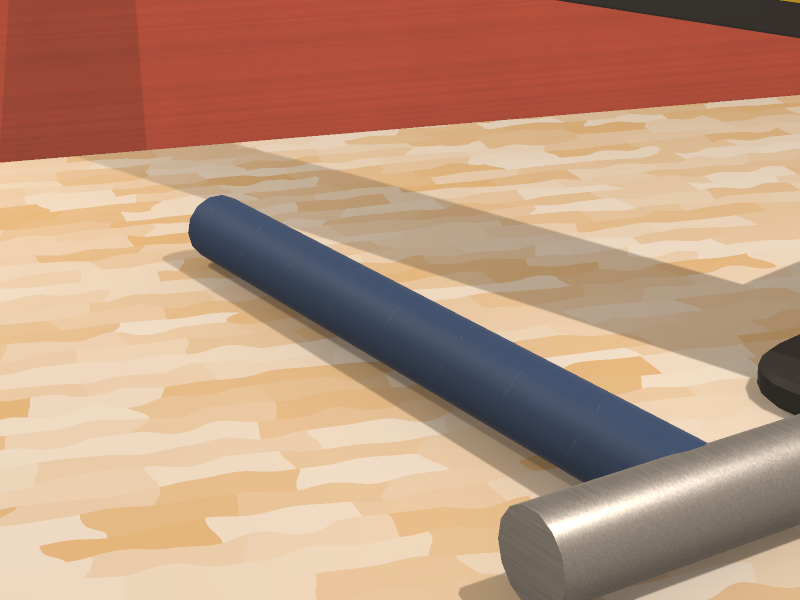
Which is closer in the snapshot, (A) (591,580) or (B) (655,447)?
(A) (591,580)

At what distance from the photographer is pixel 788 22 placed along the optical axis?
56.6 cm

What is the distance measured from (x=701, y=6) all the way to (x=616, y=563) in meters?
0.259

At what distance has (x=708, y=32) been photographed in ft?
3.026

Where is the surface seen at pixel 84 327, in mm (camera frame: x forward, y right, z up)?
(588, -109, -9)

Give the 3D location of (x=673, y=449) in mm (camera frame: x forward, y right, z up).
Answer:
(428, 69, -38)

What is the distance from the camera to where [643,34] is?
2.997 ft

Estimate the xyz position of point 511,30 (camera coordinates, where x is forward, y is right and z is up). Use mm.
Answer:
(895, 59, 142)

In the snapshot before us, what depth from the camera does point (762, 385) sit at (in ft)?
1.687

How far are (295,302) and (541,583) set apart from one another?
0.203m

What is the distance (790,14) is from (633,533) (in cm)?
23.5

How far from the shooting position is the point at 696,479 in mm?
412

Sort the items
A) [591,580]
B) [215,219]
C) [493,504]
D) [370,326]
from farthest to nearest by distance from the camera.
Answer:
1. [215,219]
2. [370,326]
3. [493,504]
4. [591,580]

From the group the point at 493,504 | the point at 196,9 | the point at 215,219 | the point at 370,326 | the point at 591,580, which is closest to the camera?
the point at 591,580

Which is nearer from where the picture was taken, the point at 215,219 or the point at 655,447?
the point at 655,447

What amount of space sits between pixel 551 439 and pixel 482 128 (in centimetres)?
39.2

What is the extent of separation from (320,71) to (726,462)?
0.499 metres

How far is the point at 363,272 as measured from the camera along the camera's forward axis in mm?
558

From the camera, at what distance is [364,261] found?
2.124ft

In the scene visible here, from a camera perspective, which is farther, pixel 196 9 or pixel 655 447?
pixel 196 9

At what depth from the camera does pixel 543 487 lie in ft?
1.524

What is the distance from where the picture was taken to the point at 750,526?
419 mm

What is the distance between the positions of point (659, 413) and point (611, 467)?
2.92 inches
